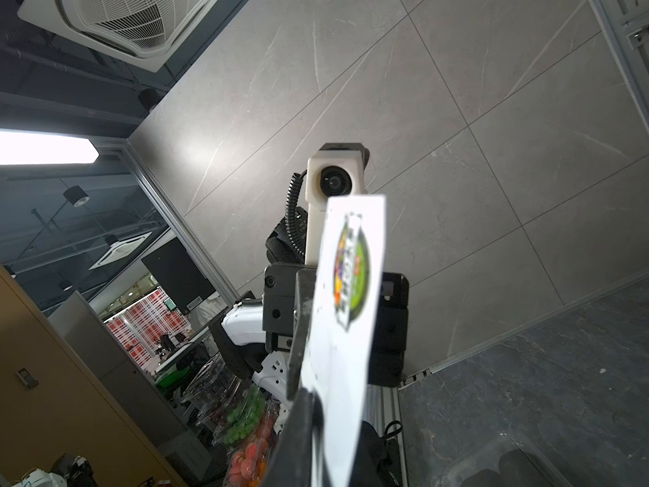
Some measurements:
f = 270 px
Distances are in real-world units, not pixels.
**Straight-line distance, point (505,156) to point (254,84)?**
approx. 59.3 cm

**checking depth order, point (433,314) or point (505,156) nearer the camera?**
point (505,156)

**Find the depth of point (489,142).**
approx. 59.9 cm

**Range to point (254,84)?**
approx. 64.8 cm

